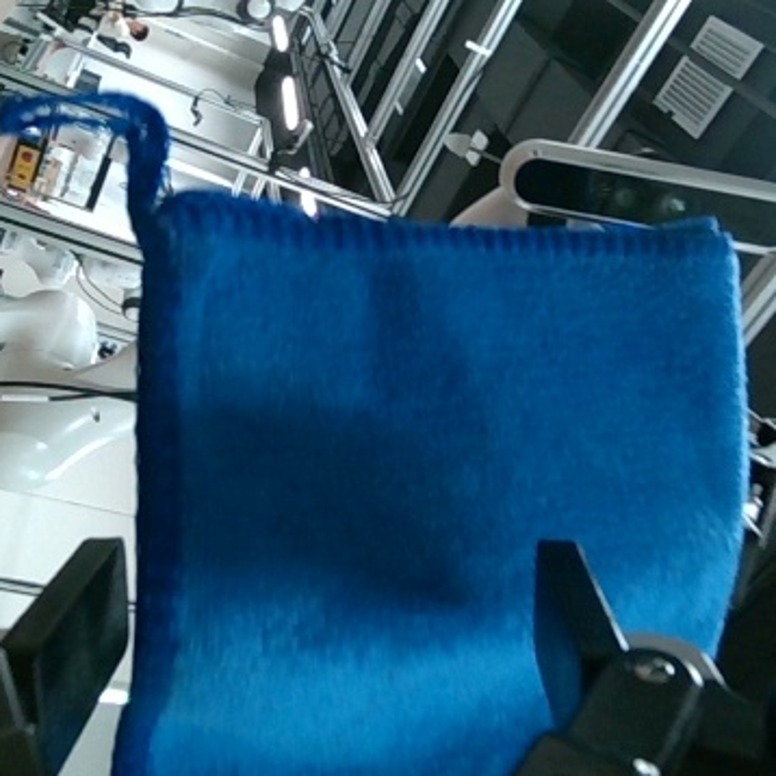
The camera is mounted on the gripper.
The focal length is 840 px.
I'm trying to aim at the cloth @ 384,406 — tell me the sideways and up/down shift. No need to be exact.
1 cm to the right, then 4 cm up
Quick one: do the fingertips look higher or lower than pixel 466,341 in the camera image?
lower
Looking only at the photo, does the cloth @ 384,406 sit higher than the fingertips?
yes
